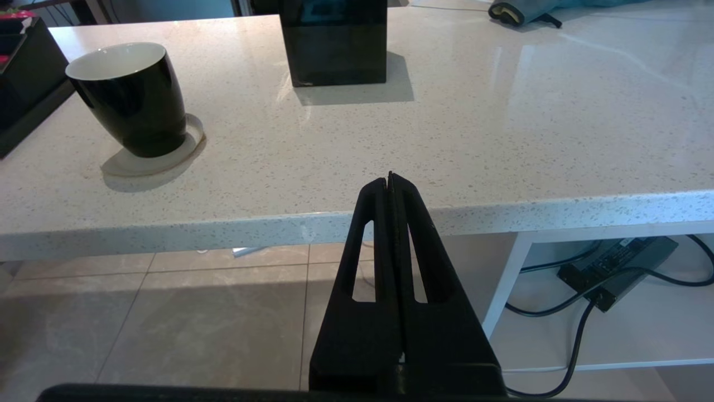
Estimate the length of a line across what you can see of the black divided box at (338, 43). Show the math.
Actual size: about 11.8 cm
Edges: (285, 43), (386, 43)
Size in pixels = 386 - 285 = 101 px
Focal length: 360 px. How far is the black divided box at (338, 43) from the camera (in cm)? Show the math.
Depth = focal length * actual size / size in pixels = 360 * 11.8 / 101 = 42.1 cm
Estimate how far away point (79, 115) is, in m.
0.438
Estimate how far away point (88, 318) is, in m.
1.171
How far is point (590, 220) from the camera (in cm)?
31.4
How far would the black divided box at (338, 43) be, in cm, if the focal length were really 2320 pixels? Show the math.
Depth = focal length * actual size / size in pixels = 2320 * 11.8 / 101 = 271.0 cm
